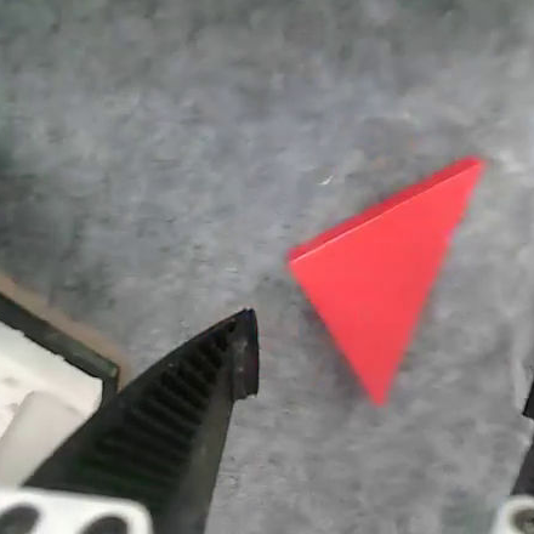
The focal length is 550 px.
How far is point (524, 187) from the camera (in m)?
0.180
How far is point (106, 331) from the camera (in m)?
0.189
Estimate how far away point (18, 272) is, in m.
0.178
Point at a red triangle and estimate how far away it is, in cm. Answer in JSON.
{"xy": [365, 273], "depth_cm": 18.2}
